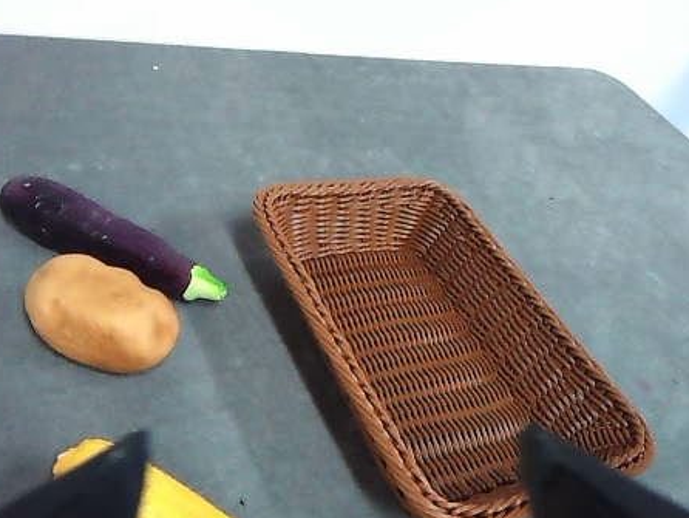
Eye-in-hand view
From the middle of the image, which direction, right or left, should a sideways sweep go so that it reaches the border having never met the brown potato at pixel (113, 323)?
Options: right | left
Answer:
right
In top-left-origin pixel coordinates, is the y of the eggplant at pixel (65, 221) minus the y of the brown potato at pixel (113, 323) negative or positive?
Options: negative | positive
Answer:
negative
